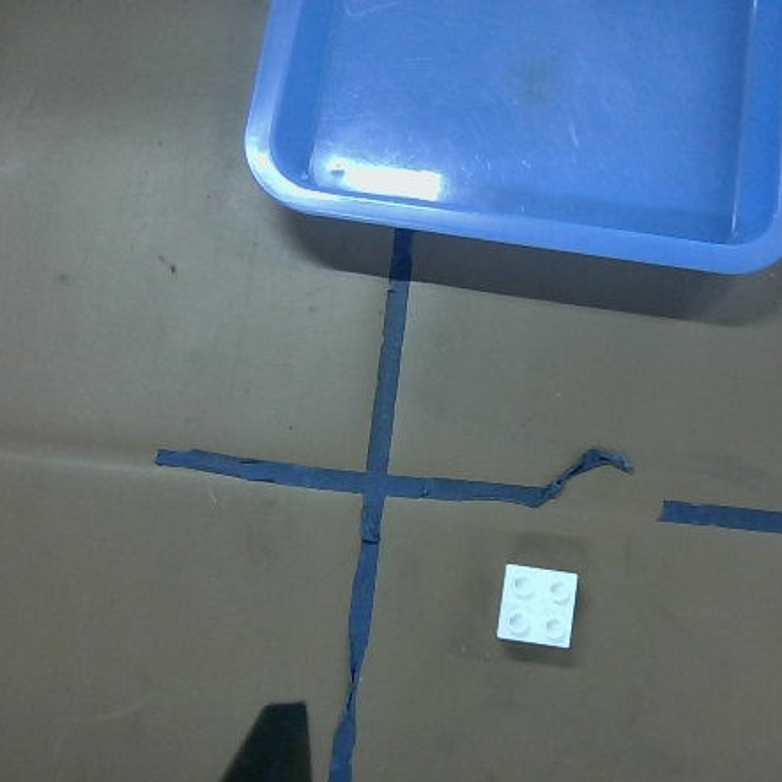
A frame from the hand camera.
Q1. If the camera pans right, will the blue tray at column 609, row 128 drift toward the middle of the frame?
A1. yes

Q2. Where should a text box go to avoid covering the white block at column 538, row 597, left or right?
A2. left

